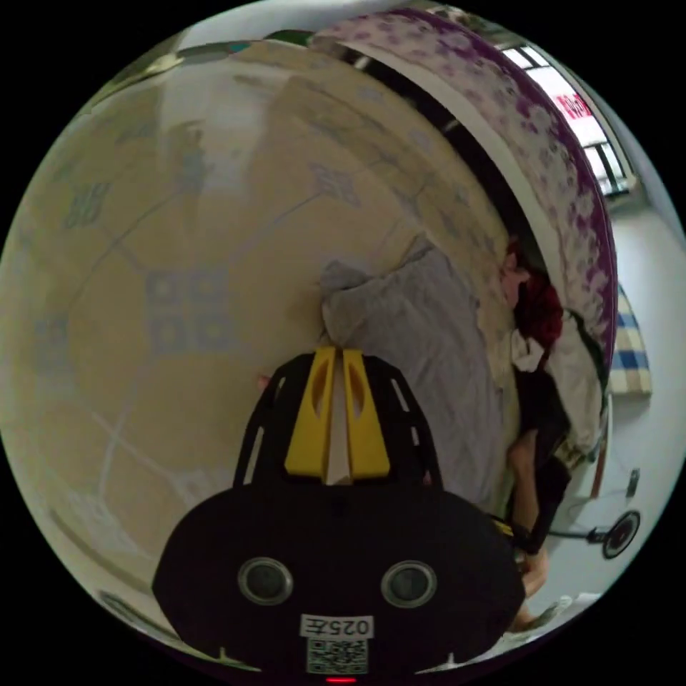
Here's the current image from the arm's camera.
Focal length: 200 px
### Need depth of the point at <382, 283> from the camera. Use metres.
0.238m

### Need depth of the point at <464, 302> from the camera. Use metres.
0.350m

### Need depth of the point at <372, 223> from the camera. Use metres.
0.247m

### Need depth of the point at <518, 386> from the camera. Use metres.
0.538m

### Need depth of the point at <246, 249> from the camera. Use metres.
0.158m

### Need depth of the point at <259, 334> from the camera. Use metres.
0.157m

